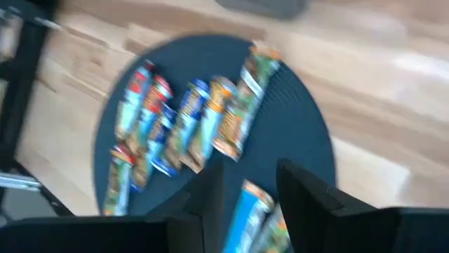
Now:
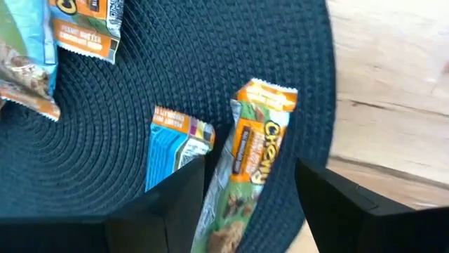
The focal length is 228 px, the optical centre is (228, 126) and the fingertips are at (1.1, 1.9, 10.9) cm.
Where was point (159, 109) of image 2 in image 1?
[248, 183]
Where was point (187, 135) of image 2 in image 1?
[258, 197]
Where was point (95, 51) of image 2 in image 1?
[228, 153]
